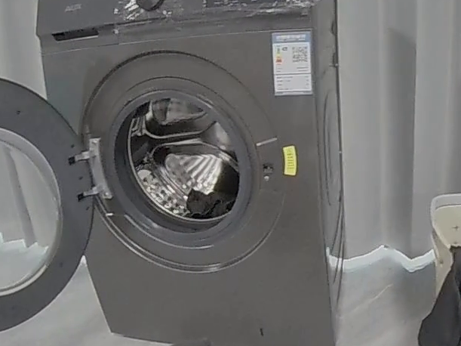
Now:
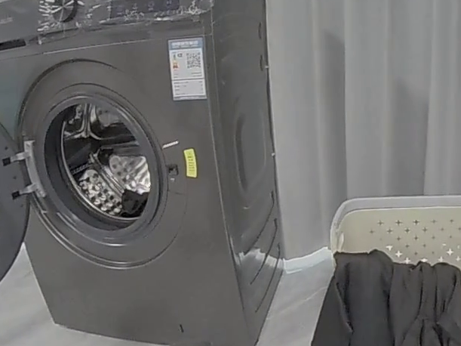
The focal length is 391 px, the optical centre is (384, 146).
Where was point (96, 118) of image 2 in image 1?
[156, 115]
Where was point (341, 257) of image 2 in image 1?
[459, 251]
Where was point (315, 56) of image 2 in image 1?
[381, 54]
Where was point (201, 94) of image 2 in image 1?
[306, 89]
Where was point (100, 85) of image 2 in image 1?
[187, 79]
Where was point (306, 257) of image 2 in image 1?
[365, 256]
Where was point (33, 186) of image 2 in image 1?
[98, 188]
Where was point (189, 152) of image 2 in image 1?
[289, 150]
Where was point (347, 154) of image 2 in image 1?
[415, 152]
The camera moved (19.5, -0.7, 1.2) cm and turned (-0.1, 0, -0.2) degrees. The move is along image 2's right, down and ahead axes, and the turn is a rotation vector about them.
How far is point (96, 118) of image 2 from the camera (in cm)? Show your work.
Same point in image 1: (156, 115)
Lens distortion: too large to triangulate
Estimated depth ≈ 97.7 cm
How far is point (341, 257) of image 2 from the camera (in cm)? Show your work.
Same point in image 1: (459, 251)
Lens distortion: small
Corrected for the turn = (459, 251) rotated by (0.1, 0, 0.2) degrees = (459, 251)
Shift in x = 459 - 341 = 118 px
Pixels from centre = 459 - 384 = 75 px
Depth = (focal length × move right - pixels from centre × move ahead) / shift = (391 × 19.5 - 75 × 1.2) / 118 = (7624.5 - 90) / 118 = 7534.5 / 118 = 63.9 cm
